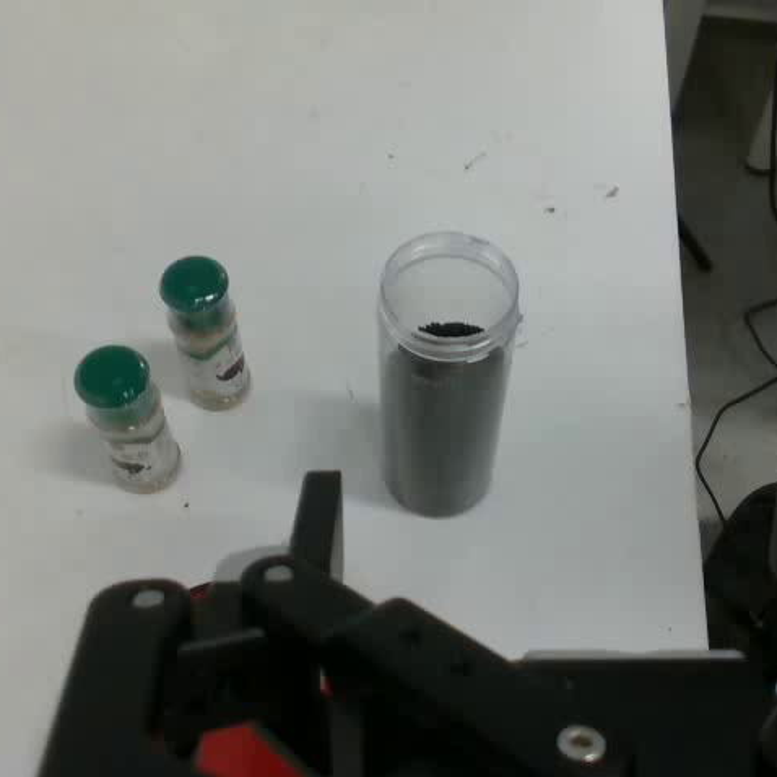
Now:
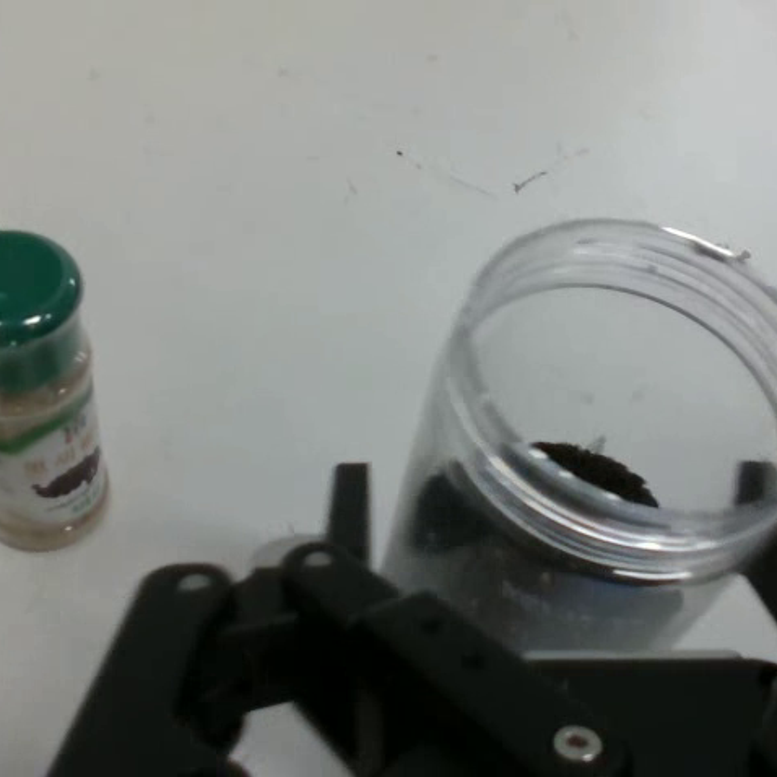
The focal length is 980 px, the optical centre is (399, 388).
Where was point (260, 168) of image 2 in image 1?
[306, 180]
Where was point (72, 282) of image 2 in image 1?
[224, 277]
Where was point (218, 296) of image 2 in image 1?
[292, 264]
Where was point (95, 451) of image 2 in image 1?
[241, 356]
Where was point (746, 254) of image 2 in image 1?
[614, 189]
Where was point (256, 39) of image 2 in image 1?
[293, 91]
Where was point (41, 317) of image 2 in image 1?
[212, 295]
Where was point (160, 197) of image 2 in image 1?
[250, 209]
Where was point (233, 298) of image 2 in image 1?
[300, 264]
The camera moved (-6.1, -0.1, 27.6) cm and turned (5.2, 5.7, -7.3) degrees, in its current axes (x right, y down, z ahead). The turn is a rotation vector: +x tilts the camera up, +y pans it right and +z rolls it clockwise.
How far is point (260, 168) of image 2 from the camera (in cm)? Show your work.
Same point in image 1: (306, 180)
Lens distortion: small
Without the rotation = (306, 180) rotated by (-5.2, -5.7, 7.3) degrees = (230, 253)
Parallax in y = 253 - 168 = 85 px
Pixels from centre = 253 - 388 = -135 px
Depth = (focal length * move down - pixels from centre * move ahead) / parallax = (980 * (-0.1) - (-135) * 27.6) / 85 = (-98 - (-3726)) / 85 = 3628 / 85 = 42.7 cm
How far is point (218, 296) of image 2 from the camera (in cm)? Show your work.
Same point in image 1: (292, 264)
Lens distortion: small
Without the rotation = (292, 264) rotated by (-5.2, -5.7, 7.3) degrees = (205, 333)
Parallax in y = 333 - 296 = 37 px
Pixels from centre = 333 - 388 = -55 px
Depth = (focal length * move down - pixels from centre * move ahead) / parallax = (980 * (-0.1) - (-55) * 27.6) / 37 = (-98 - (-1518)) / 37 = 1420 / 37 = 38.4 cm
